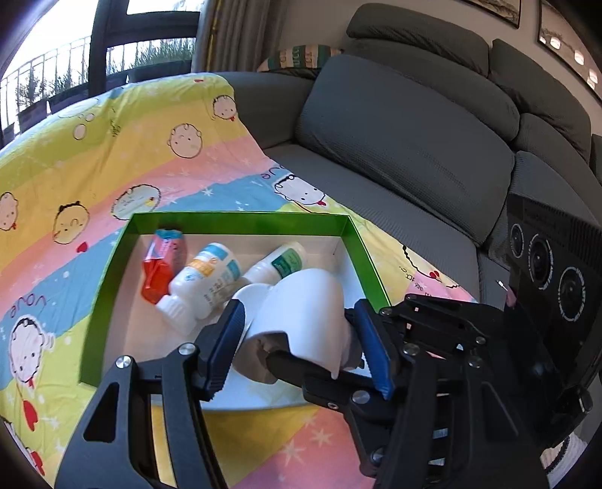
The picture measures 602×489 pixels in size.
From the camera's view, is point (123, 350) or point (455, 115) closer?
point (123, 350)

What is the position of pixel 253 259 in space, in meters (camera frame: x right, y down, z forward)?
(-0.063, 0.017, 0.295)

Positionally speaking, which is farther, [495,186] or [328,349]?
[495,186]

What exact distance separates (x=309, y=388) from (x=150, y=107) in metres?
0.54

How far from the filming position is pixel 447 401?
0.06 m

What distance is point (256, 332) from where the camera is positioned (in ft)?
0.34

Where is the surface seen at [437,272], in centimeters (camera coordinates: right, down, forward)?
(24.0, 4.6, 35.8)

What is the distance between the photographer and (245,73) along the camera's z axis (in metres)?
0.58

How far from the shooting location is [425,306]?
0.429 feet

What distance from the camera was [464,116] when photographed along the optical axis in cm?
46.8

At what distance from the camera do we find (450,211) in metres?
0.53

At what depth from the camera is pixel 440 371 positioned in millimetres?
66

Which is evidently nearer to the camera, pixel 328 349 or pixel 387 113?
pixel 328 349

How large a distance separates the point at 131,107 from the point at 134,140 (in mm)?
81

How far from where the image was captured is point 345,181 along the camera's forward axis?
0.58 metres

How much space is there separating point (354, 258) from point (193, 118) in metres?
0.45

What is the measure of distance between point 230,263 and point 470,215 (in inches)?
24.12

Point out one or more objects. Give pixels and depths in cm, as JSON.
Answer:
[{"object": "grey sofa", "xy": [395, 143], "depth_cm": 53.9}, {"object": "cartoon-print pastel sheet", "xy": [113, 158], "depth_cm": 31.9}, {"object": "shallow green-walled box", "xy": [241, 220], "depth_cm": 25.9}]
